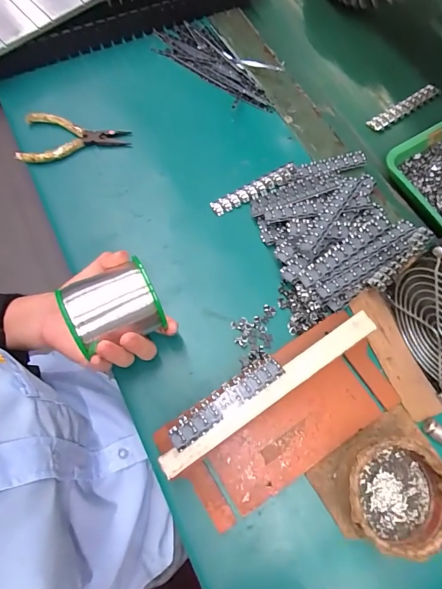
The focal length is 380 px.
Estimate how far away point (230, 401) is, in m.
0.316
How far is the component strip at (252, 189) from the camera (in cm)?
43.1
